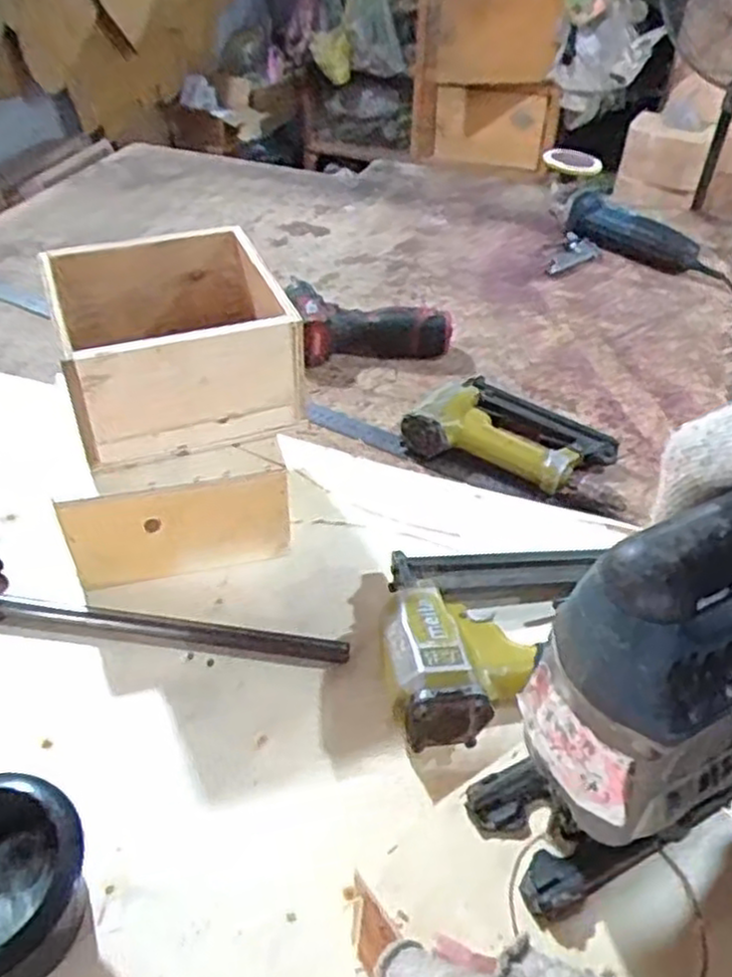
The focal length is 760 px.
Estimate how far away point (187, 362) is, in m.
0.550
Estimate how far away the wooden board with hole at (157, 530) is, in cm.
57.5
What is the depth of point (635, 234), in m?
1.090
